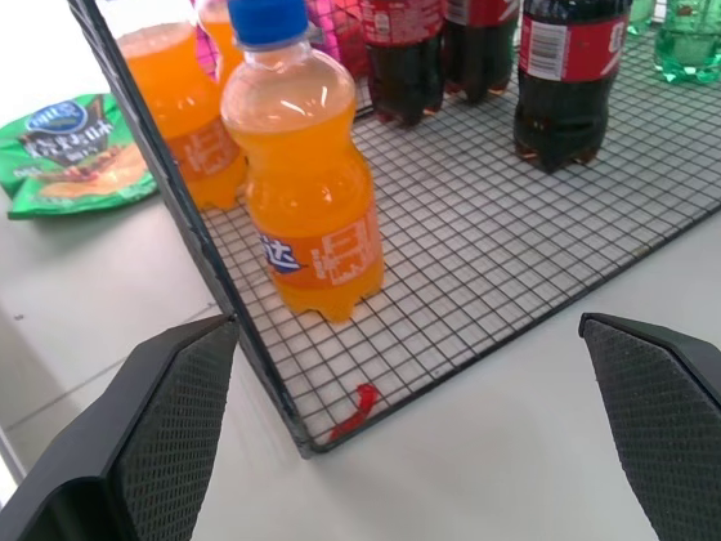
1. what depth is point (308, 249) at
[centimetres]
Depth: 23.9 centimetres.
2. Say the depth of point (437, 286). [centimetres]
Its depth is about 28.7 centimetres.
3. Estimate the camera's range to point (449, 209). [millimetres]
Roughly 336 millimetres.
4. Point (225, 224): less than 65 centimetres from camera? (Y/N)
Y
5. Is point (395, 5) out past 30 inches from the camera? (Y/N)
N
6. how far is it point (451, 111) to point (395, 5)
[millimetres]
Around 110 millimetres.
